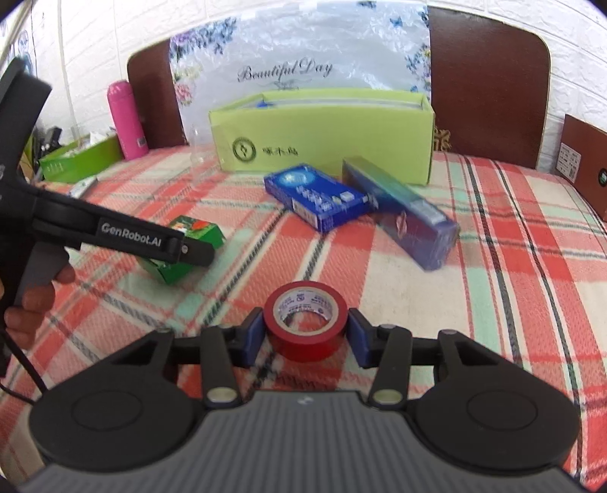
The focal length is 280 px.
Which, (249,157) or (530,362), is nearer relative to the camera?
(530,362)

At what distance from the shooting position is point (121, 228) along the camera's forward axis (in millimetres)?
110

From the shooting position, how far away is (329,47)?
360 mm

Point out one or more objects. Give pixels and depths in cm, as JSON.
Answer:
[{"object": "red tape roll", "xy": [305, 321], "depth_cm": 14.8}, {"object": "pink bottle", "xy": [127, 120], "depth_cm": 49.5}]

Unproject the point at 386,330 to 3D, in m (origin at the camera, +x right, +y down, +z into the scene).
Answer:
(0.030, 0.031, 0.098)

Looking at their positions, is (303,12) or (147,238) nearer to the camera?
(147,238)

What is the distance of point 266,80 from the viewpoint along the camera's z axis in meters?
0.424

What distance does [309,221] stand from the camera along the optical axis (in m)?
0.253

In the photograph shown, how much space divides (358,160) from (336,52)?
0.228m

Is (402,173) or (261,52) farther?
(261,52)

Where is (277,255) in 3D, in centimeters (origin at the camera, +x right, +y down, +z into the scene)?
(-2.1, 0.8, 22.8)

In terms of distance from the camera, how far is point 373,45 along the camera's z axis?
339 millimetres

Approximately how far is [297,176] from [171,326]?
19.9 centimetres

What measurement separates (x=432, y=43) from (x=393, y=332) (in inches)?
16.79

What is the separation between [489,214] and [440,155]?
158mm

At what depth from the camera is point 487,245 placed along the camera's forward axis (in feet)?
0.712

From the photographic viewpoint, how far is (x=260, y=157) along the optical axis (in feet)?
1.133

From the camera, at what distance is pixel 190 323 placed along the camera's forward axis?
17.6 centimetres
